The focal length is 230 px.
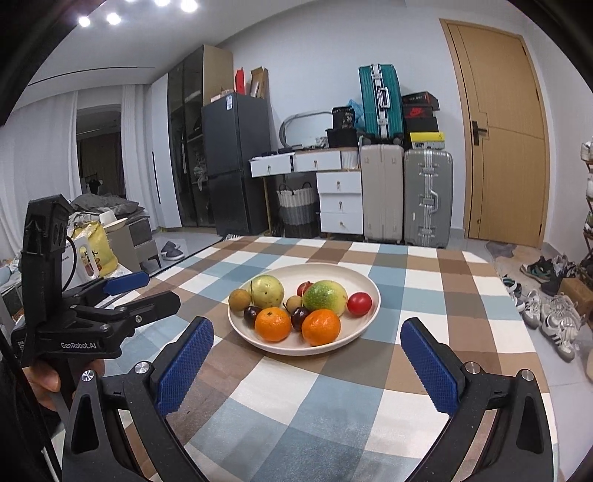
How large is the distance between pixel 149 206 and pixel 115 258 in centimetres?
318.9

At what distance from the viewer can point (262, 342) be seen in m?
0.289

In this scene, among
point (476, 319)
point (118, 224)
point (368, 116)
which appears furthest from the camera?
point (368, 116)

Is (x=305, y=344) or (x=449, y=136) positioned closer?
(x=305, y=344)

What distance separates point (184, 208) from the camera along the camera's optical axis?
313.8 cm

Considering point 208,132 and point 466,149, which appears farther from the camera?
point 208,132

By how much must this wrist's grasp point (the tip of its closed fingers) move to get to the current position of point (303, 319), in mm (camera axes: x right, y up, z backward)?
(-6, -46, -166)

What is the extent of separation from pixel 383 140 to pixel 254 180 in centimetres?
141.0

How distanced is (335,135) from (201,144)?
1882 millimetres

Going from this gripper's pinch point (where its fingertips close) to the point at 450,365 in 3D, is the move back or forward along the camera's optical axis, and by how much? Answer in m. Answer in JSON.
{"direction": "back", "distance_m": 0.063}

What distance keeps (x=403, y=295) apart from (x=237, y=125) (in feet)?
7.900

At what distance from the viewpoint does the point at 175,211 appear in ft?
10.557

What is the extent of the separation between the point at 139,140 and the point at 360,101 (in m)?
3.672

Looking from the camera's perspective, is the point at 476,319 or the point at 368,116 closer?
the point at 476,319

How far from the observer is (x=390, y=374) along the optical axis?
8.84 inches

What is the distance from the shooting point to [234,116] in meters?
2.009

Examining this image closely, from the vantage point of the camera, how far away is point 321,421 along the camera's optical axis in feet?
0.592

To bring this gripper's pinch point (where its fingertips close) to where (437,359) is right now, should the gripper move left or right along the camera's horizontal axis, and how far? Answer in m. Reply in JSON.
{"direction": "right", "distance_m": 0.050}

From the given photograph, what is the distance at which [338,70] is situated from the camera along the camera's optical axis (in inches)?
72.03

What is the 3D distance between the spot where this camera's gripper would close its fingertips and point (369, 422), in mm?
144

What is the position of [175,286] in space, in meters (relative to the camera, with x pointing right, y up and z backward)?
(-0.309, -0.069, -0.465)

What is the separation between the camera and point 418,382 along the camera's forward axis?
0.205 metres

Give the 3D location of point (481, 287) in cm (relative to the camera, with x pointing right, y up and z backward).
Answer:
(34.7, -6.1, -35.2)

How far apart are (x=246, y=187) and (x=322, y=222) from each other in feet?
3.021

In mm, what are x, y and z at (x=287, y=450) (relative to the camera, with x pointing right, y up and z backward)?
(-18, -177, -151)

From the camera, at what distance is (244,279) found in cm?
47.7

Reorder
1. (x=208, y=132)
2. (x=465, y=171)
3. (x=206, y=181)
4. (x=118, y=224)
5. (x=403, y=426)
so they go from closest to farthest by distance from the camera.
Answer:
1. (x=403, y=426)
2. (x=118, y=224)
3. (x=465, y=171)
4. (x=208, y=132)
5. (x=206, y=181)
